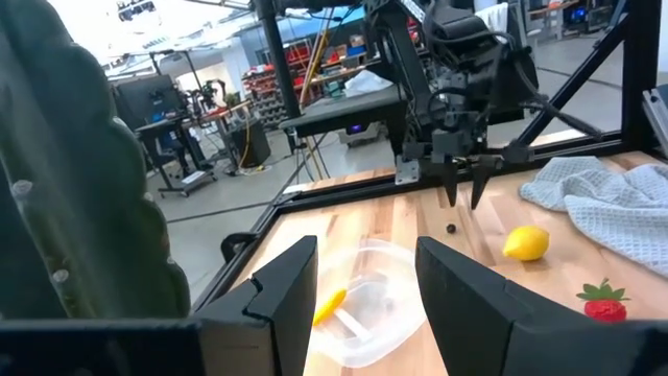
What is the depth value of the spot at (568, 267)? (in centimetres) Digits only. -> 41.1
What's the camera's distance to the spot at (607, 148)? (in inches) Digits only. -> 25.1
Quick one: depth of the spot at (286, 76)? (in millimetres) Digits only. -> 1050
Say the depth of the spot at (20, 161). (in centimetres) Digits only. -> 11.8
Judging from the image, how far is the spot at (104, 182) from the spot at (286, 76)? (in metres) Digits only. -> 0.972
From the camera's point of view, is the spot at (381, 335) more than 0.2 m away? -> Yes.
